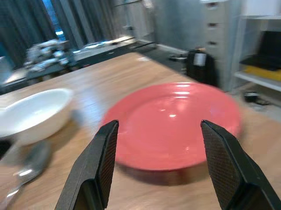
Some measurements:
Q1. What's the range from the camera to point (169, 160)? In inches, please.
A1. Approximately 7.6 in.

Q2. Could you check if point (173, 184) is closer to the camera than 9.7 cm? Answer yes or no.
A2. No.

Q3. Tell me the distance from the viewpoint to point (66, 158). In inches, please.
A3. Approximately 9.9 in.

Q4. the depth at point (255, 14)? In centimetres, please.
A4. Approximately 99.8 cm.

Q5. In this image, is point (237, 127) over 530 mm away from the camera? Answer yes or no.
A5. No.

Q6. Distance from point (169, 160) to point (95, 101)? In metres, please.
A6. Approximately 0.245 m.

